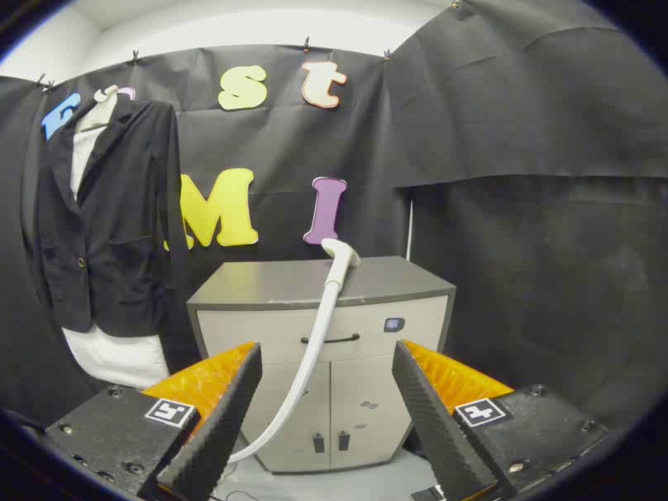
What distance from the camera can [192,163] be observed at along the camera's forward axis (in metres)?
0.825

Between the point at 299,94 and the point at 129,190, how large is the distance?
2.551ft

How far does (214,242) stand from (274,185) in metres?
0.331

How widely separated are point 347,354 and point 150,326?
17.22 inches

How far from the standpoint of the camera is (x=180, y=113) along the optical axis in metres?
0.764

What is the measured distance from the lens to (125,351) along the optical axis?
43.4 centimetres

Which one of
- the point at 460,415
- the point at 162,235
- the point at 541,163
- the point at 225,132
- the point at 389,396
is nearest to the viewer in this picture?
the point at 460,415

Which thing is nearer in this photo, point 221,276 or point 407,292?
point 407,292

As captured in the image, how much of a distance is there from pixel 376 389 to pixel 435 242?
0.568 m

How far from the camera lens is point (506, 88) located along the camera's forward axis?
1.308 feet

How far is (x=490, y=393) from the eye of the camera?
81 mm

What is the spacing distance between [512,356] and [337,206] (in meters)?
0.868

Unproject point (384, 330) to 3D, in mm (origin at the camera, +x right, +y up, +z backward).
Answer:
(103, -189, -521)

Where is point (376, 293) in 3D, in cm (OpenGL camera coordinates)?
(8.2, -9.6, -50.6)

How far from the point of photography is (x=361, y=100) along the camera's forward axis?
0.926m

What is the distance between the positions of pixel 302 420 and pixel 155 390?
681 millimetres

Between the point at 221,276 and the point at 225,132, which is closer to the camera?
the point at 221,276

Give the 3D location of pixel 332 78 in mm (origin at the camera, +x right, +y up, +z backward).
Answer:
(-3, 809, -872)

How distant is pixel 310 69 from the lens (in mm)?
843

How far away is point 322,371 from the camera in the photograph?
1.743 ft

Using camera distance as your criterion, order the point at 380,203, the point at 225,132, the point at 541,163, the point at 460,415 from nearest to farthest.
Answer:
the point at 460,415 → the point at 541,163 → the point at 225,132 → the point at 380,203

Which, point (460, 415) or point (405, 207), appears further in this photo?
point (405, 207)

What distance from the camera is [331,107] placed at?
0.917 meters
